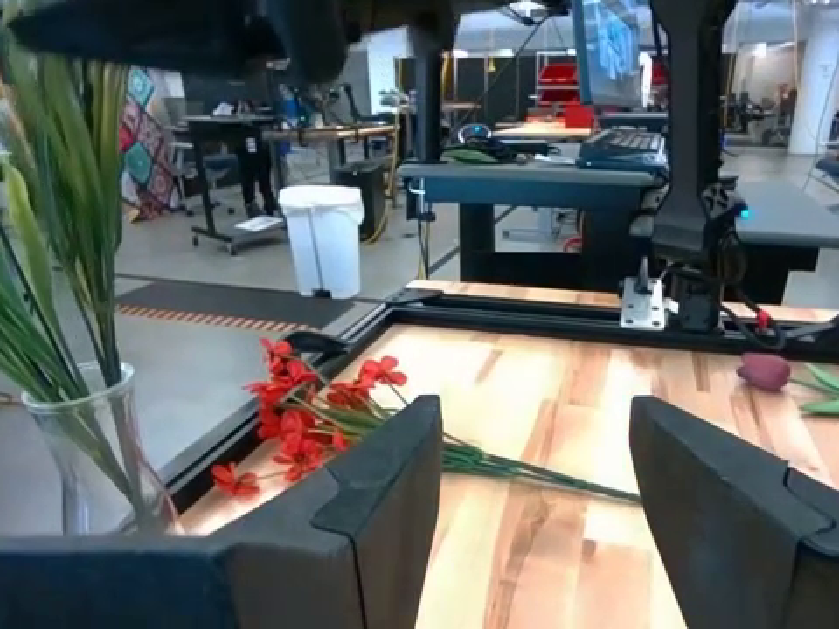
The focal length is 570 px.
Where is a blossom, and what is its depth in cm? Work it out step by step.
Location: (235, 483)
Edge pixels: (211, 468), (258, 492)
Span in pixels = sqrt((258 - 211)^2 + (492 - 468)^2) = 53 px
True span ≈ 4.0 cm
Depth = focal length * true span / span in pixels = 570 * 4.0 / 53 = 43.0 cm
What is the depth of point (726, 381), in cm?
56.1
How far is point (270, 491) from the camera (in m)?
0.407
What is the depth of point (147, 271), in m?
3.711
